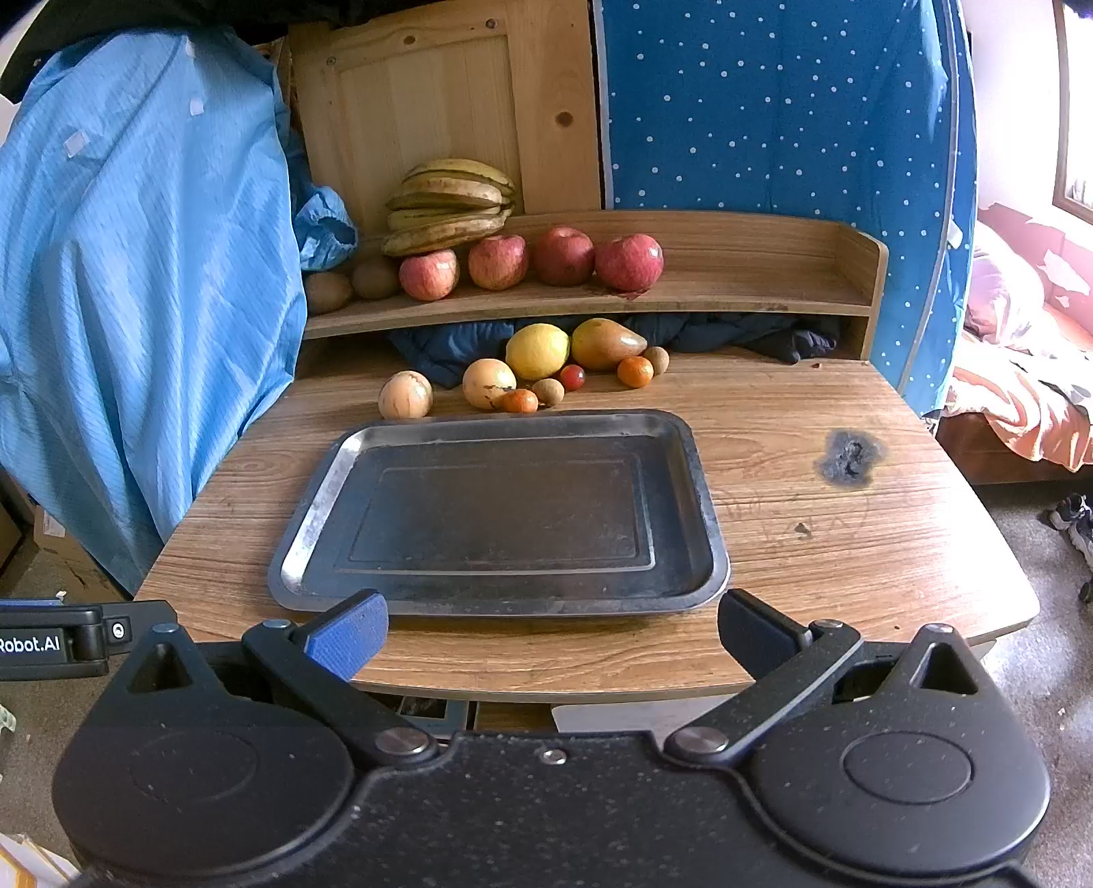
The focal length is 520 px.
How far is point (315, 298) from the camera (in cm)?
51.1
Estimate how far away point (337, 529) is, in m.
0.360
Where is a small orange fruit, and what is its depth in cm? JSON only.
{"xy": [635, 371], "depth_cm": 46.1}
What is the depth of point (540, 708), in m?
0.256
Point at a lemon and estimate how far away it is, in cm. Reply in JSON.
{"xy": [537, 352], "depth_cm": 46.6}
